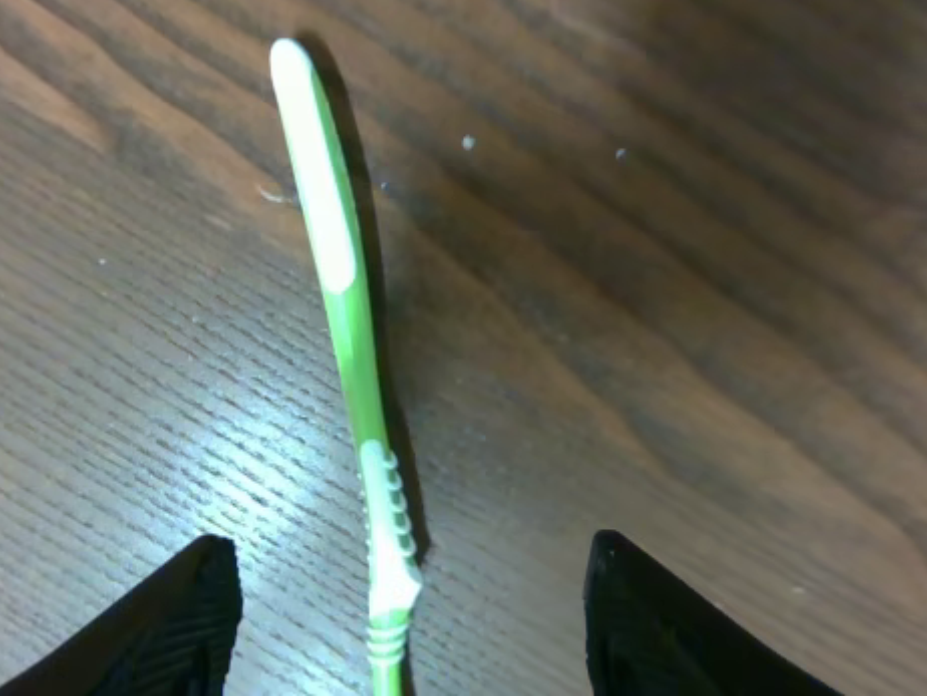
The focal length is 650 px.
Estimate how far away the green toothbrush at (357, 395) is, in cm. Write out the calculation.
Actual size ≈ 13.5 cm
Edge pixels: (299, 44), (401, 658)
Size in the image = √((401 − 299)² + (658 − 44)²) = 622 px
Distance = focal length × actual size ÷ size in the image = 650 × 13.5 ÷ 622 = 14.1 cm
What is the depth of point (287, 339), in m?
0.146
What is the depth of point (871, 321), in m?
0.137
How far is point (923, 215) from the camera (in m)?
0.133
